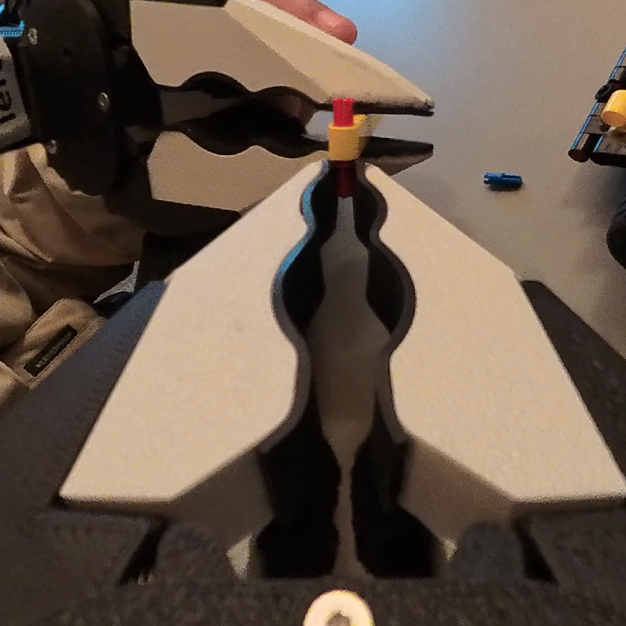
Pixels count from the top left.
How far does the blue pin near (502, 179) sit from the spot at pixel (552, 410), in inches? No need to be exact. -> 7 inches
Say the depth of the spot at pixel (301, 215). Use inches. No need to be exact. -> 4 inches
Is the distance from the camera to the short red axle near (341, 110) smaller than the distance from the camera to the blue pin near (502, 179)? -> yes
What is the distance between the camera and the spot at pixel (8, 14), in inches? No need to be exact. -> 127 inches
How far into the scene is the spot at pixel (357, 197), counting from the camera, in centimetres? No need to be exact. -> 12 centimetres
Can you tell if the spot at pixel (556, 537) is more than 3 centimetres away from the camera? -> yes
